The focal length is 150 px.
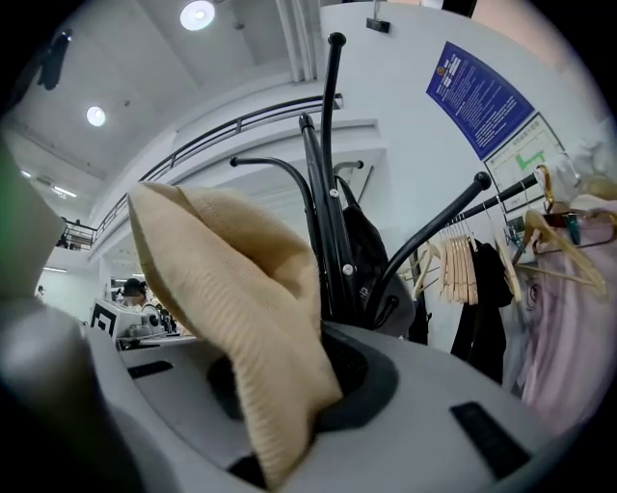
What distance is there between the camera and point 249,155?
1.13 metres

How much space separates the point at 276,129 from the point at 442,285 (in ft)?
4.91

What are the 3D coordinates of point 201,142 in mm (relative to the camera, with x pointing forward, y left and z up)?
(1587, 1592, 1557)

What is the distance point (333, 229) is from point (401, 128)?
44.75 inches

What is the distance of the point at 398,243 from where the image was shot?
2.988 ft

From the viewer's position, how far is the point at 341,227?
14.8cm

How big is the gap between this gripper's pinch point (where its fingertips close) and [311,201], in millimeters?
122

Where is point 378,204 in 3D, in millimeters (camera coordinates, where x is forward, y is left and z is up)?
(1447, -755, 465)

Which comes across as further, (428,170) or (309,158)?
(428,170)

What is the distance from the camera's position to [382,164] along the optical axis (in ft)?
3.76

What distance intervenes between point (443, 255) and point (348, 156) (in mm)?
1067

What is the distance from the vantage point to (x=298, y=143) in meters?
1.09

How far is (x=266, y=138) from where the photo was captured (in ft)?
3.48

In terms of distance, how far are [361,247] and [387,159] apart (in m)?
1.26

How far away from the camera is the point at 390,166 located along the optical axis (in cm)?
101.7

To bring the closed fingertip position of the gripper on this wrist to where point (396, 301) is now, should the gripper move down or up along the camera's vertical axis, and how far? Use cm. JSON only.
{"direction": "down", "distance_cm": 4.4}

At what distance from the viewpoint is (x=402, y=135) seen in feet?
2.41

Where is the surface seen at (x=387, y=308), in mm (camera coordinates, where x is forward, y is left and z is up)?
(223, -136, -106)

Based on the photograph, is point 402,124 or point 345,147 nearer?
point 402,124

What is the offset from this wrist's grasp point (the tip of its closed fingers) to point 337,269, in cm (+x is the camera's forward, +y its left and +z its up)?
(3.7, -3.7, 3.1)

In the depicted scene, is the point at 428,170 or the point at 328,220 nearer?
the point at 328,220

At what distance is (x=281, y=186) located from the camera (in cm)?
175.1

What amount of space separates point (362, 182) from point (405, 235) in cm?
101.0

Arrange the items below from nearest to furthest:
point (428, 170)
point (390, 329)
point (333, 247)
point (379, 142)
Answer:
point (333, 247), point (390, 329), point (428, 170), point (379, 142)

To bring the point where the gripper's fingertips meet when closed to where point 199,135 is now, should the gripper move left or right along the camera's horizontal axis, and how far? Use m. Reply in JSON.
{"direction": "left", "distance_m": 1.962}

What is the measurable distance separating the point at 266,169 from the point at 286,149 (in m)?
0.25

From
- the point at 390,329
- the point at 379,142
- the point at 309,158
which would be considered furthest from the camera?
the point at 379,142
